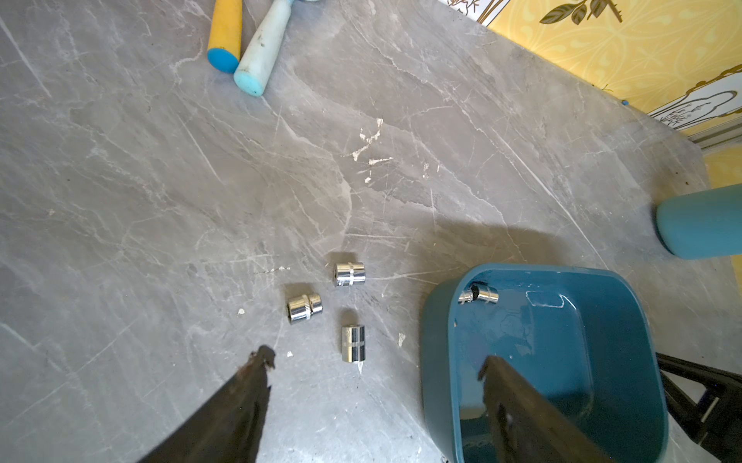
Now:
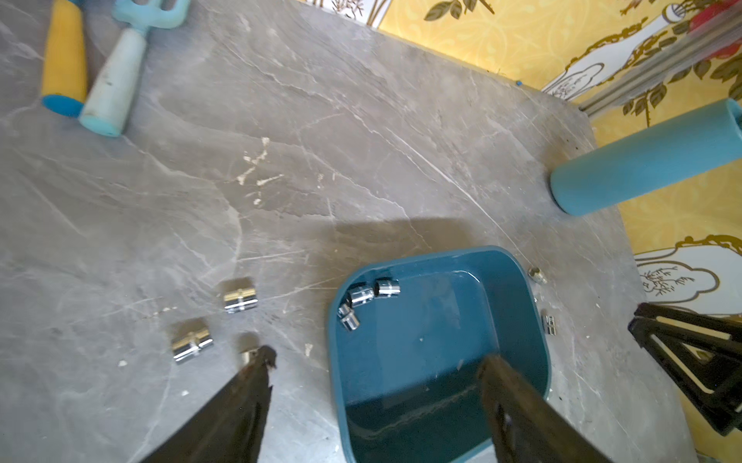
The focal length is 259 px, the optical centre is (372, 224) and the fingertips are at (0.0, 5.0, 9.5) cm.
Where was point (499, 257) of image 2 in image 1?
[613, 285]
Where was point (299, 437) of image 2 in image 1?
[385, 428]
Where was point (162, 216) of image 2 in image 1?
[286, 178]
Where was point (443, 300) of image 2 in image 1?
[534, 320]
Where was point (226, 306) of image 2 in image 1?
[338, 277]
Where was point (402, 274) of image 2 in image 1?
[499, 283]
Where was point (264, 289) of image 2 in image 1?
[367, 269]
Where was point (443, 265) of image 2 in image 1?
[541, 282]
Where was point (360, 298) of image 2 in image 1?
[460, 298]
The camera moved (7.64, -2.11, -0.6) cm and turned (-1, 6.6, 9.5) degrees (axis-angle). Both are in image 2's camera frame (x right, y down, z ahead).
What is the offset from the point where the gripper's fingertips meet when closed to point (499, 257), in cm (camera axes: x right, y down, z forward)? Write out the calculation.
Same point in image 1: (613, 285)
Lens distortion: small
Corrected for the turn = (613, 285) rotated by (1, -6.6, -9.5) degrees = (568, 240)
Parallax in x = 568 - 499 = 69 px
Pixels from centre = 568 - 372 = 196 px
Depth = (focal length * move right - pixels from centre * move ahead) / parallax = (259 * 7.64 - 196 * (-0.6)) / 69 = (1978.76 - (-117.6)) / 69 = 2096.36 / 69 = 30.4 cm
Right of the camera ≈ 14.9 cm
Down from the camera ≈ 3.6 cm
Offset = (right, down, depth) - fingertips = (14.9, 3.6, 30.4) - (0.0, 5.0, 9.5) = (14.9, -1.4, 20.9) cm
Between the fingers? no
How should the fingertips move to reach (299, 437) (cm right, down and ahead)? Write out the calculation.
Same point in image 1: (385, 428)
Lens distortion: small
Corrected for the turn = (385, 428) rotated by (1, -6.6, -9.5) degrees = (388, 417)
Parallax in x = 388 - 299 = 89 px
Pixels from centre = 388 - 372 = 16 px
Depth = (focal length * move right - pixels from centre * move ahead) / parallax = (259 * 7.64 - 16 * (-0.6)) / 89 = (1978.76 - (-9.6)) / 89 = 1988.36 / 89 = 22.3 cm
Right of the camera ≈ -6.3 cm
Down from the camera ≈ 17.2 cm
Offset = (right, down, depth) - fingertips = (-6.3, 17.2, 22.3) - (0.0, 5.0, 9.5) = (-6.3, 12.2, 12.8) cm
Between the fingers? no
